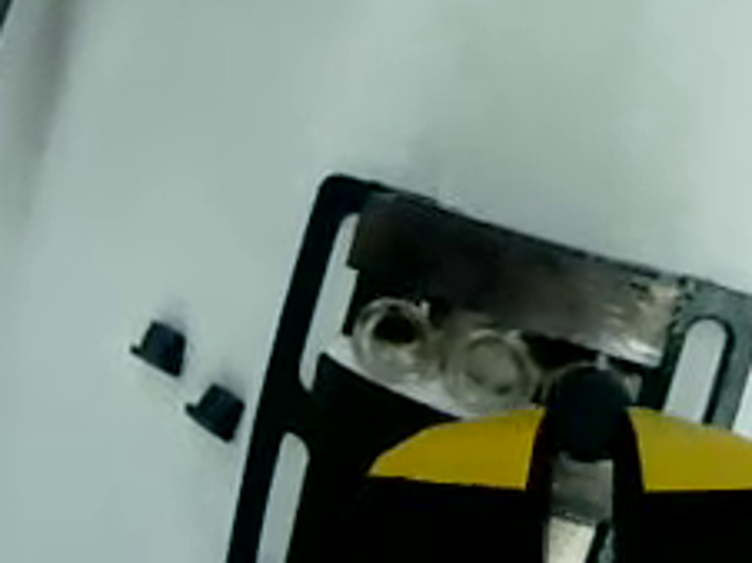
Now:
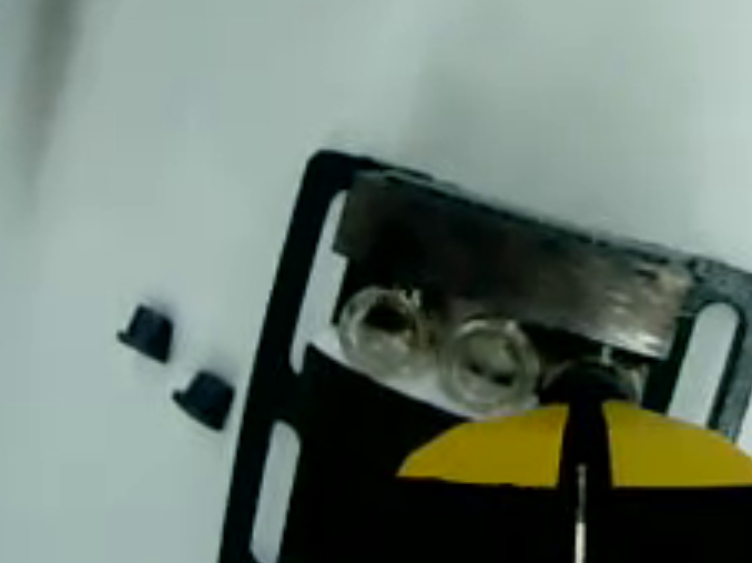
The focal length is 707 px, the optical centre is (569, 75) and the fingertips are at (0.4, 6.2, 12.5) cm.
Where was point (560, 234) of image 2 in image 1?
[558, 251]
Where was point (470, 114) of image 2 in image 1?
[469, 136]
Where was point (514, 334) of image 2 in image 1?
[515, 344]
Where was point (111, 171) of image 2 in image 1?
[120, 190]
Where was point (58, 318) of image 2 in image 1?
[65, 331]
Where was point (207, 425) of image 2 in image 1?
[218, 436]
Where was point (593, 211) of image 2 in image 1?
[587, 231]
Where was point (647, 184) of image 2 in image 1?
[636, 204]
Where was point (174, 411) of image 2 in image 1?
[186, 423]
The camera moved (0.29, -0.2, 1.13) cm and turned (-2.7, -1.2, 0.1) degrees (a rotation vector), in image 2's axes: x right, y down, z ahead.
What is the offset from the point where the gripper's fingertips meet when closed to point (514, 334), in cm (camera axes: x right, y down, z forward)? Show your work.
In image 1: (515, 344)
Lens distortion: small
Without the rotation = (515, 344) rotated by (2.7, 1.2, -0.1) degrees = (531, 306)
Shift in y = 306 − 334 = -28 px
Pixels from centre = 306 − 75 = 231 px
Depth = (focal length × move down − pixels from centre × move ahead) ÷ shift = (707 × (-0.2) − 231 × 1.13) ÷ (-28) = (-141.4 − 261.03) ÷ (-28) = -402.43 ÷ (-28) = 14.4 cm
Right of the camera ≈ -1.2 cm
Down from the camera ≈ 5.6 cm
Offset = (right, down, depth) − fingertips = (-1.2, 5.6, 14.4) − (0.4, 6.2, 12.5) = (-1.6, -0.6, 1.9) cm
Between the fingers? no
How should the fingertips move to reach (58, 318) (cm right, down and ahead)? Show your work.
In image 1: (65, 331)
Lens distortion: noticeable, but triangulation still works here
Without the rotation = (65, 331) rotated by (2.7, 1.2, -0.1) degrees = (95, 291)
Shift in x = 95 − 58 = 37 px
Pixels from centre = 95 − 569 = -474 px
Depth = (focal length × move right − pixels from centre × move ahead) ÷ shift = (707 × 0.29 − (-474) × 1.13) ÷ 37 = (205.03 − (-535.62)) ÷ 37 = 740.65 ÷ 37 = 20.0 cm
Right of the camera ≈ -19.0 cm
Down from the camera ≈ 9.0 cm
Offset = (right, down, depth) − fingertips = (-19.0, 9.0, 20.0) − (0.4, 6.2, 12.5) = (-19.4, 2.8, 7.5) cm
Between the fingers? no
